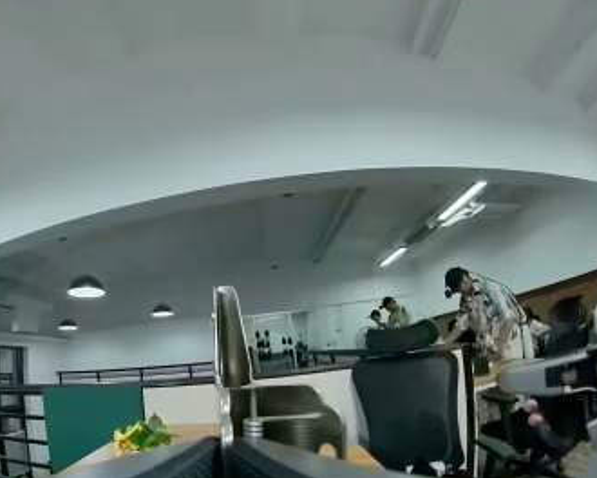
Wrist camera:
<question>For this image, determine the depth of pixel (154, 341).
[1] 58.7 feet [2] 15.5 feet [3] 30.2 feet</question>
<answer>2</answer>
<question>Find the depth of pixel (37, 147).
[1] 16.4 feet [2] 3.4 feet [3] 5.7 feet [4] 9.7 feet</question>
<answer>3</answer>
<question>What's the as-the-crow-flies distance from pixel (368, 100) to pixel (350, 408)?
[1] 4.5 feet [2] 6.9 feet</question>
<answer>2</answer>
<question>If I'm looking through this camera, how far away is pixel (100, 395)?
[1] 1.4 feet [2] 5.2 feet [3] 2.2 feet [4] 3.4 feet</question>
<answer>4</answer>
